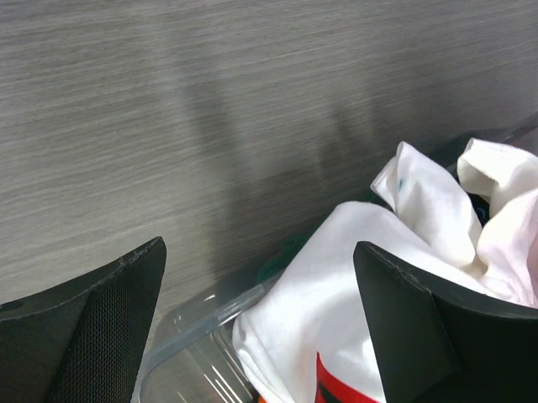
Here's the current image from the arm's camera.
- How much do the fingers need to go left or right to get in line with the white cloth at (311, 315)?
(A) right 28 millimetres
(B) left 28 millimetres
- A
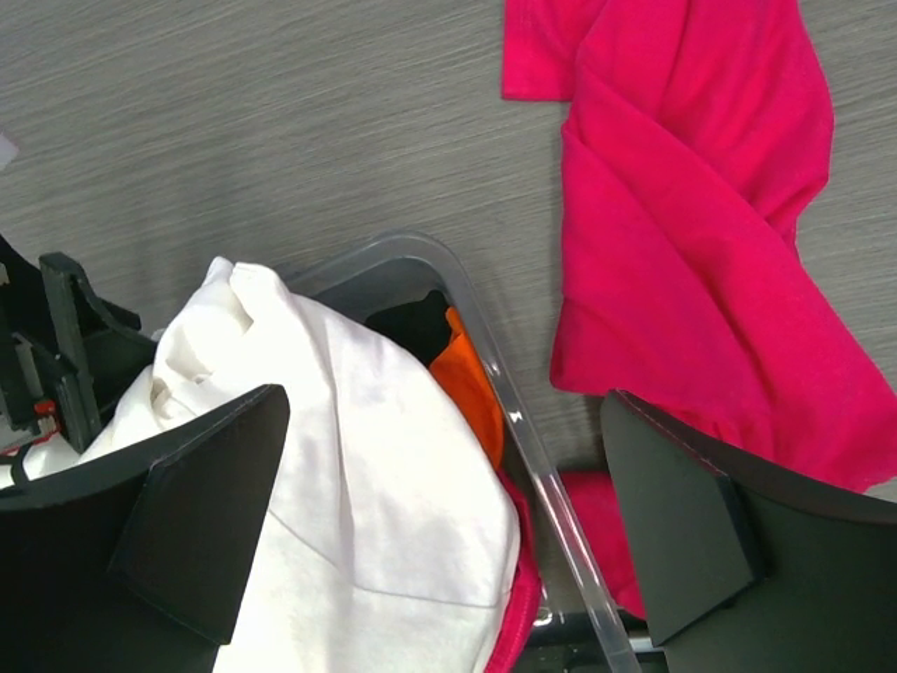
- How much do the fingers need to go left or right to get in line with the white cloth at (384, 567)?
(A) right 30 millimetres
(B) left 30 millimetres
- B
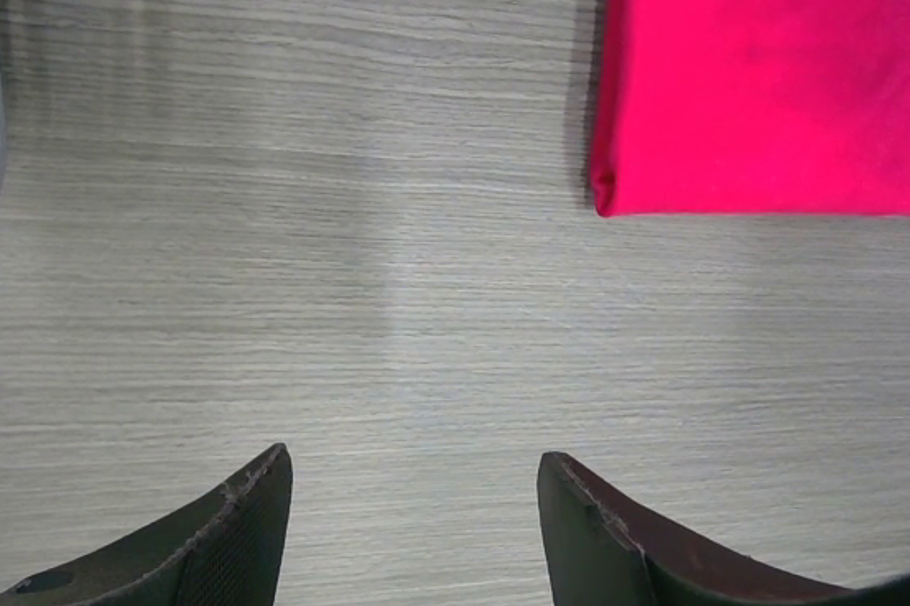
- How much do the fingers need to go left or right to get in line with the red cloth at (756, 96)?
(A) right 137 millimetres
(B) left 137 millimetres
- A
